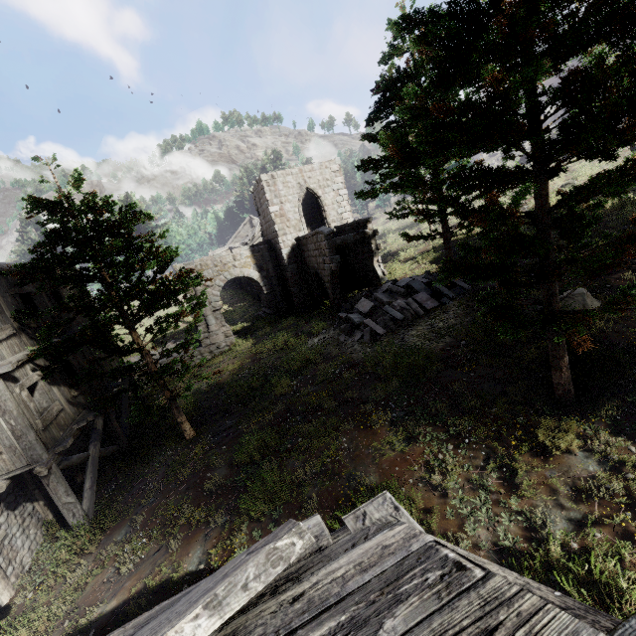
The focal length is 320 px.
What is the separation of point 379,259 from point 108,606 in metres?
18.4

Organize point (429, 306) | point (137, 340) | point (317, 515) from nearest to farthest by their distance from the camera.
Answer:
point (317, 515) → point (137, 340) → point (429, 306)

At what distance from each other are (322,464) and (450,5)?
369 inches

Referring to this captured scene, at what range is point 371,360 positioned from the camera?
11086mm

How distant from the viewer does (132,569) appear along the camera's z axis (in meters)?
7.30

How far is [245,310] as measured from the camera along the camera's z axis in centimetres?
3167

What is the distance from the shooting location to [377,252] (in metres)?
19.7

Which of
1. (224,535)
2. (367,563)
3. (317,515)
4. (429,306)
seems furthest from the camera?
(429,306)

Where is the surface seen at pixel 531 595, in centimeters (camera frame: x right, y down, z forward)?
(67, 88, 100)

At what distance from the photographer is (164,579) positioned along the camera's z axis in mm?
6609

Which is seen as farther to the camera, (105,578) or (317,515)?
(105,578)

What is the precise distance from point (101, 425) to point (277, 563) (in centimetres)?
1364

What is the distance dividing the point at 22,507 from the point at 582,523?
589 inches

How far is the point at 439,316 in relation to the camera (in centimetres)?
1258

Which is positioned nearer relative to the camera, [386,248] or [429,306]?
[429,306]

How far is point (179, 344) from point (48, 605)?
7.17 m

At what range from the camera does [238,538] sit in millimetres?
6805

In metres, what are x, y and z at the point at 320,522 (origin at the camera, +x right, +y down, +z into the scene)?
(0.02, 1.53, 2.38)

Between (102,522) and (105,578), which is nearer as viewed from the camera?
(105,578)

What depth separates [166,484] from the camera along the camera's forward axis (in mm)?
10008

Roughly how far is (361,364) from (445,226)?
25.8 feet

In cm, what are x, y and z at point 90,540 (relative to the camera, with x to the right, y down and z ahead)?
(-640, 626, 896)

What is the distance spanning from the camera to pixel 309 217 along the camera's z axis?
28.4 metres
